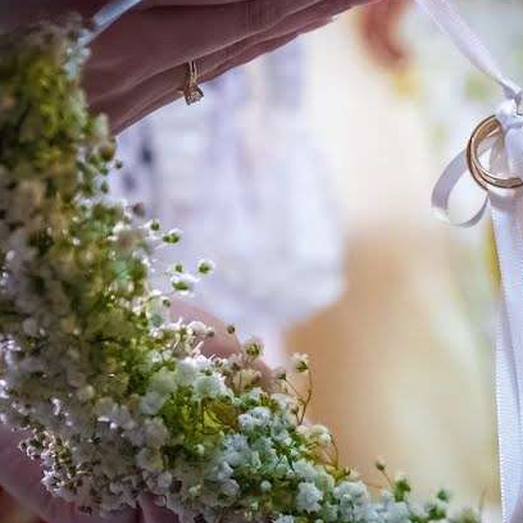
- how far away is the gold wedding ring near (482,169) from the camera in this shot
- ~56.4 centimetres
